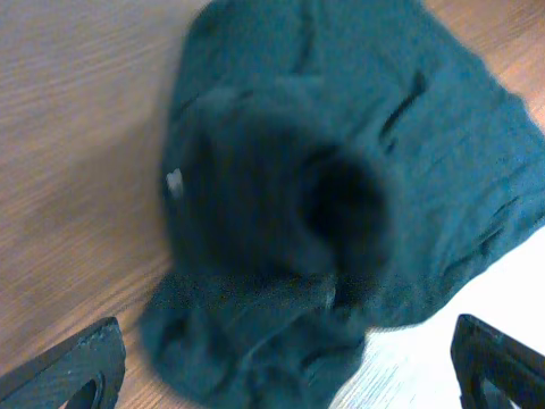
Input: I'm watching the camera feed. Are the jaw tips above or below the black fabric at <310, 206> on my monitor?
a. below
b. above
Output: a. below
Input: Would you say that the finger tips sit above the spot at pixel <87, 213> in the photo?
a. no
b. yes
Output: a. no
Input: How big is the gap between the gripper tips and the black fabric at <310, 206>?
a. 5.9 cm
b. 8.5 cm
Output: a. 5.9 cm
